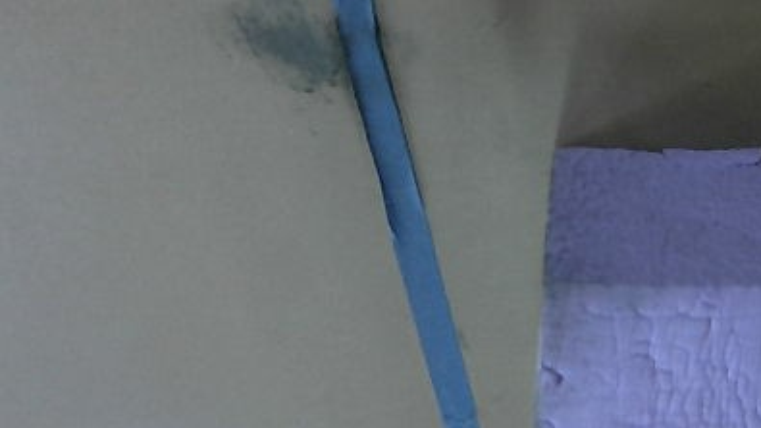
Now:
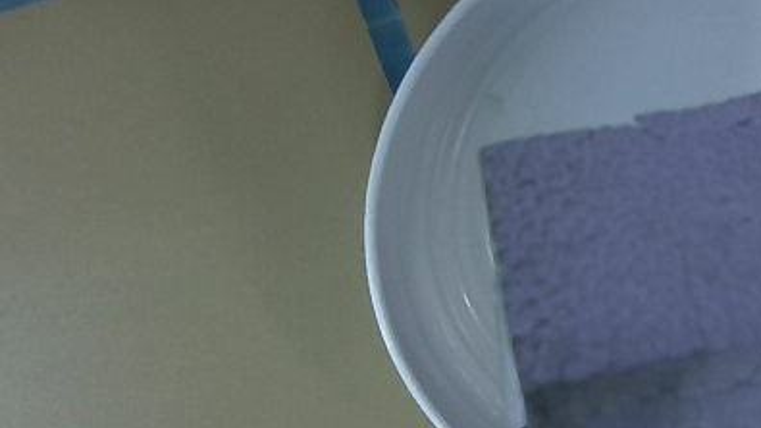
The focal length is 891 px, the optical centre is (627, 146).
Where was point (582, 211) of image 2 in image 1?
moved
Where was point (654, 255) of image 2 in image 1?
moved
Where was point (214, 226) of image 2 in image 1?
out of view
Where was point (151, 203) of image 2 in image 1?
out of view
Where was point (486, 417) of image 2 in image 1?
out of view
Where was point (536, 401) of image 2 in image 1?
on the gripper
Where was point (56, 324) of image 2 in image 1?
out of view
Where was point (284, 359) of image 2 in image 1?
out of view
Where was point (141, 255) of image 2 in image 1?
out of view
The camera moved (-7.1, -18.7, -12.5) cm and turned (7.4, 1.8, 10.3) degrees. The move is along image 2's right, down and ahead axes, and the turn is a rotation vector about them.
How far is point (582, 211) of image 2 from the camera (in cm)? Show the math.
Same point in image 1: it moved, so can't triangulate
Depth by eye ≈ 12.9 cm
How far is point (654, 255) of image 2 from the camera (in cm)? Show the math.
Same point in image 1: it moved, so can't triangulate
Depth by eye ≈ 12.2 cm
